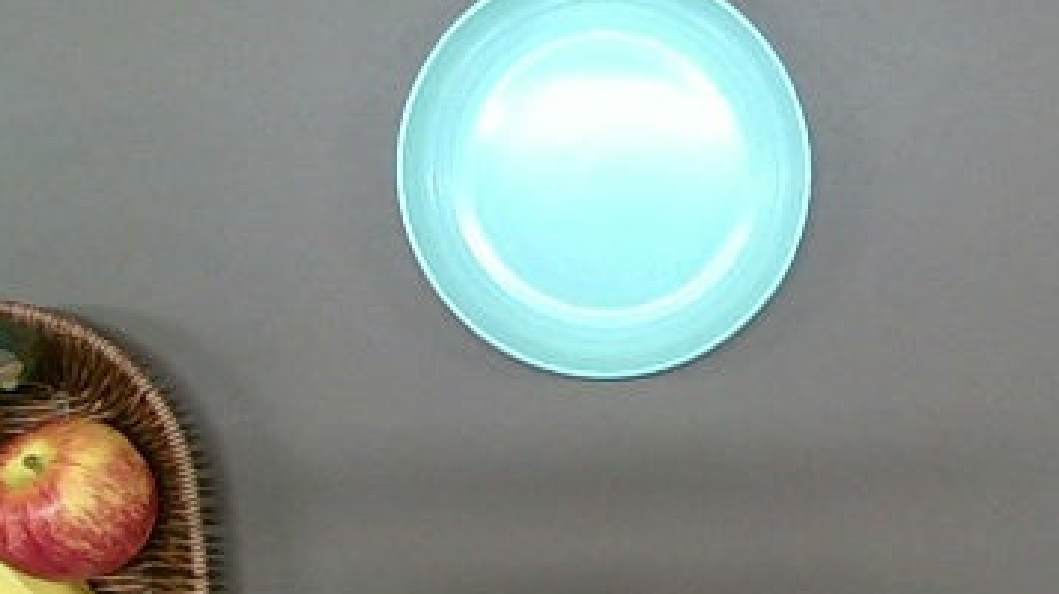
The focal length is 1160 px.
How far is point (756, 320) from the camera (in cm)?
58.5
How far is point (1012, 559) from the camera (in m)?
0.595
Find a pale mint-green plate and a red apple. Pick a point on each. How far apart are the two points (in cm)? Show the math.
Pale mint-green plate: at (601, 171), depth ≈ 57.1 cm
Red apple: at (61, 499), depth ≈ 51.6 cm
Difference in the image plane ≈ 28.5 cm
Depth difference = 57.1 - 51.6 = 5.5 cm
Straight-line distance = √(difference in the image plane² + depth difference²) = √(28.5² + 5.5²) = 29.0 cm
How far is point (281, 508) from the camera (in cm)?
58.9
